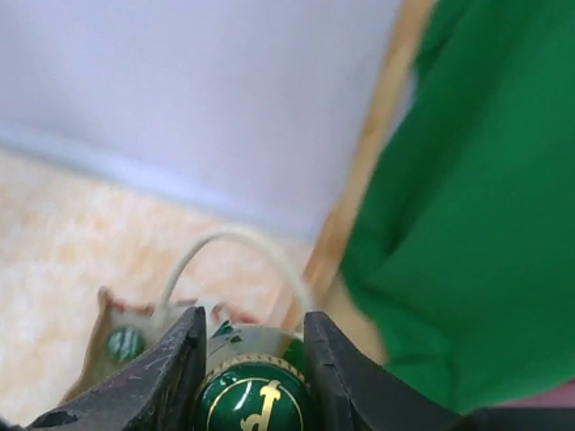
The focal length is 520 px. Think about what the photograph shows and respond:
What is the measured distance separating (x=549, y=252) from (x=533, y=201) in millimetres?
36

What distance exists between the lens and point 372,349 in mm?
548

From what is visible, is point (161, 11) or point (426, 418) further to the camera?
point (161, 11)

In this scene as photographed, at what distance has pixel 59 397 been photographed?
18.70 inches

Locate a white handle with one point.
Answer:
(228, 235)

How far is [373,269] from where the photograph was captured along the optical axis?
0.545m

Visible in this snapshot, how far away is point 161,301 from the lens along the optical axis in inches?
14.87

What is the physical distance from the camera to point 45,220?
605mm

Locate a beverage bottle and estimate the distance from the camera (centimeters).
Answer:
(252,427), 9.6 centimeters

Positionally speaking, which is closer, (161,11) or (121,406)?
(121,406)

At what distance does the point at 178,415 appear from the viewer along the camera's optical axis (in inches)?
3.47

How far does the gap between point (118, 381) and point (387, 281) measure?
1.481 feet

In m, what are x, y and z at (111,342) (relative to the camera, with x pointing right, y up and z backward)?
(-0.120, -0.087, -0.342)

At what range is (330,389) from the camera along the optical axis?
8.8cm

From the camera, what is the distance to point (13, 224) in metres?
0.596

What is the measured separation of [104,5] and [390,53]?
1.114 feet

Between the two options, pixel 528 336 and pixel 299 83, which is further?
pixel 299 83

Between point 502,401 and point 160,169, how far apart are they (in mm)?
478

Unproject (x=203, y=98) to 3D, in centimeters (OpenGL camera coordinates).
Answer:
(-9.3, 12.8, -57.2)
